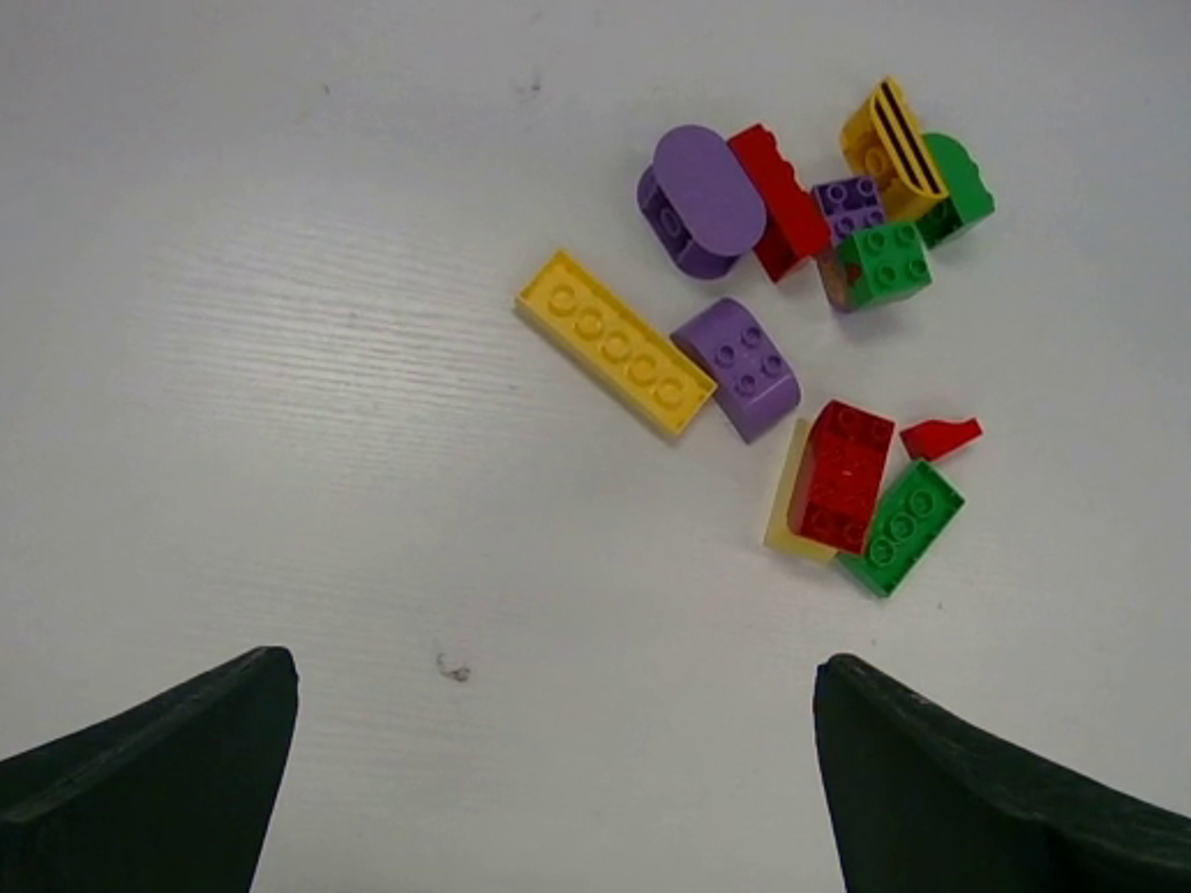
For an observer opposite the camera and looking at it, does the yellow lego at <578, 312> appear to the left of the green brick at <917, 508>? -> No.
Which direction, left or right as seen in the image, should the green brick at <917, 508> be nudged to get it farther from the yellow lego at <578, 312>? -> Right.
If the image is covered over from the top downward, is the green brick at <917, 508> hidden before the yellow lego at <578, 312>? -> No.
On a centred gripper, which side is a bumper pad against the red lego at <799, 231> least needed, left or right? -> Left.
